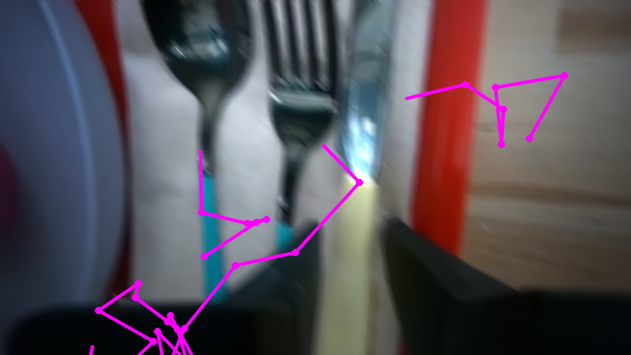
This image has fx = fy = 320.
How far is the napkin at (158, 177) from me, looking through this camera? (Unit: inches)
5 inches

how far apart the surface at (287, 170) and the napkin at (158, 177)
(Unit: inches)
2 inches

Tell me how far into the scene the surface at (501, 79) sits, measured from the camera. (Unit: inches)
4 inches

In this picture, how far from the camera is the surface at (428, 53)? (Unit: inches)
3 inches

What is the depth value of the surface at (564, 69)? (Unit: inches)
4 inches

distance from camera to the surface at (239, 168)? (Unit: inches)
5 inches

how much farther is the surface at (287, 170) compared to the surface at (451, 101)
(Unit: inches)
1 inch

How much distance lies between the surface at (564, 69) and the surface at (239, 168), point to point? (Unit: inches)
4 inches

